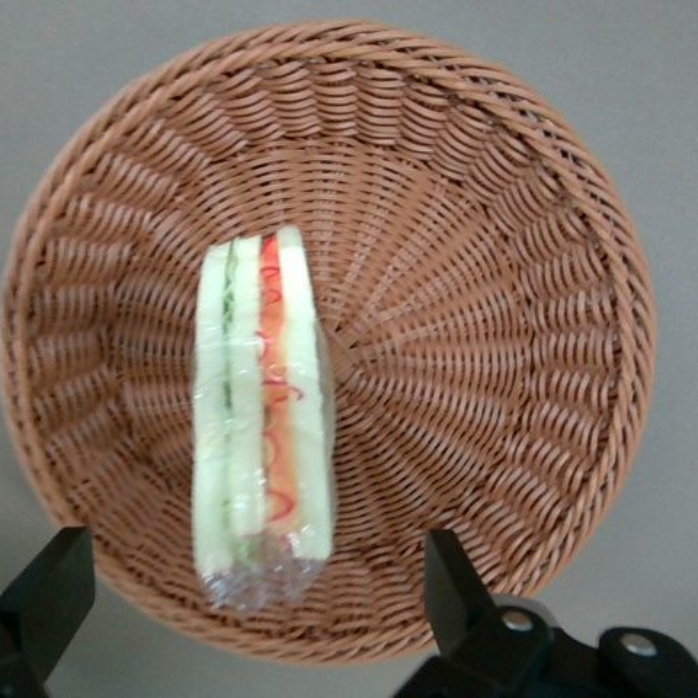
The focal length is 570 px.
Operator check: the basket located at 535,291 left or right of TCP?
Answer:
right
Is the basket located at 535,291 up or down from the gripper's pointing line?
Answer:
up
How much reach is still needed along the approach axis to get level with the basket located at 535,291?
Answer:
roughly 5.0 inches
